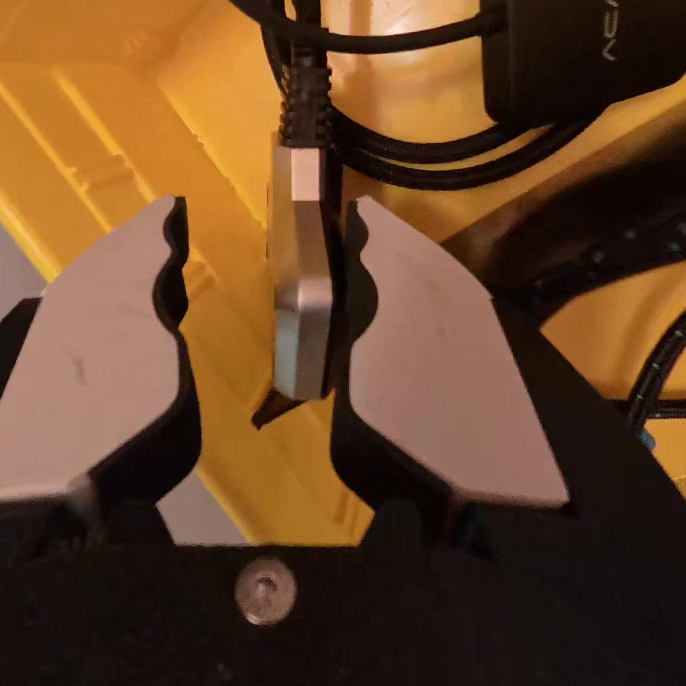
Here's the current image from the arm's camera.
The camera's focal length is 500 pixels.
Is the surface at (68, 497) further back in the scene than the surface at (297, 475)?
no
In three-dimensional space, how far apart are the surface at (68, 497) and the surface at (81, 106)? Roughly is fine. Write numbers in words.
fourteen centimetres
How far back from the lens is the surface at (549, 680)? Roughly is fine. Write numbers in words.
five centimetres
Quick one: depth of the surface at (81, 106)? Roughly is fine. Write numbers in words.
fifteen centimetres
